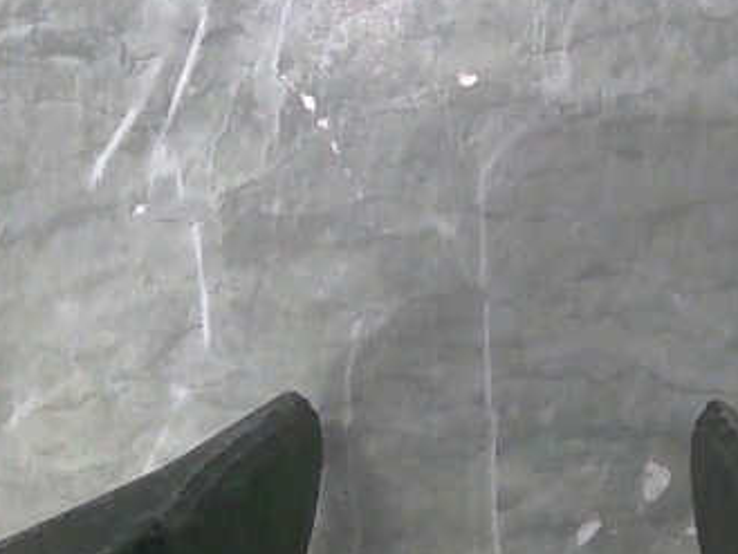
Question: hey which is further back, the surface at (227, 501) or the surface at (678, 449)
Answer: The surface at (678, 449)

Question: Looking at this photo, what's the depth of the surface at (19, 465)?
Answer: Approx. 6.8 in

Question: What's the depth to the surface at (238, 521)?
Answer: Approx. 4.5 in

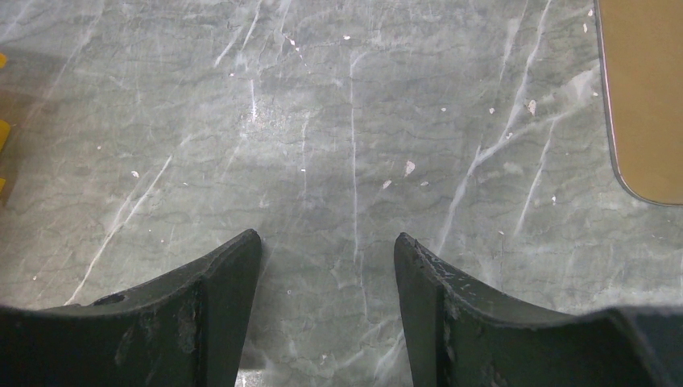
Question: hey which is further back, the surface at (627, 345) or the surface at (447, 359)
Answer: The surface at (447, 359)

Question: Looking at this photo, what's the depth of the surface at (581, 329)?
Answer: Approx. 1.5 in

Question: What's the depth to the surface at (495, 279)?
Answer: Approx. 6.2 in

